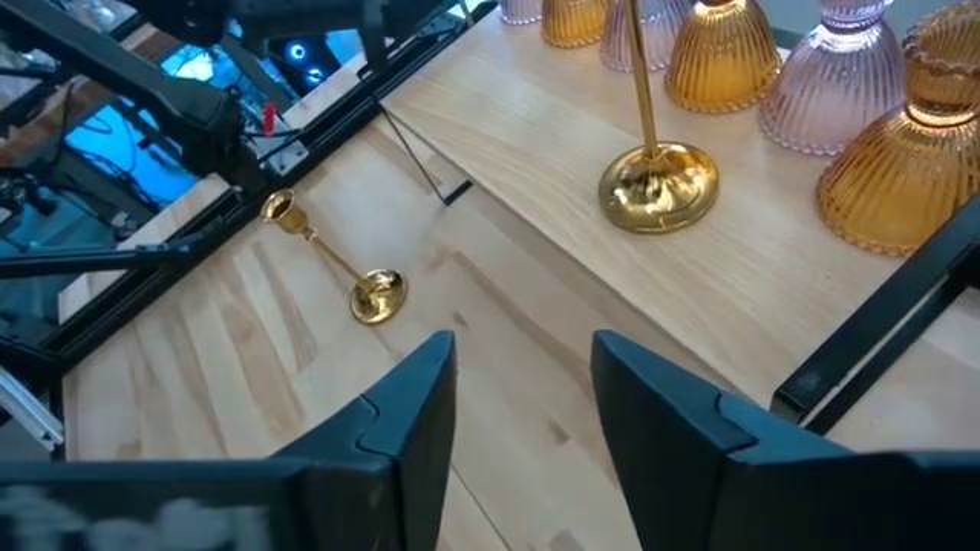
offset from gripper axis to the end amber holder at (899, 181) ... Right 16.7 centimetres and up 1.8 centimetres
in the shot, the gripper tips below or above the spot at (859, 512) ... Above
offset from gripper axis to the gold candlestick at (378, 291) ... Left 12.4 centimetres and down 14.4 centimetres
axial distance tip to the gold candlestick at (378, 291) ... 38.1 centimetres
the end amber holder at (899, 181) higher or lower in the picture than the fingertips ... Higher
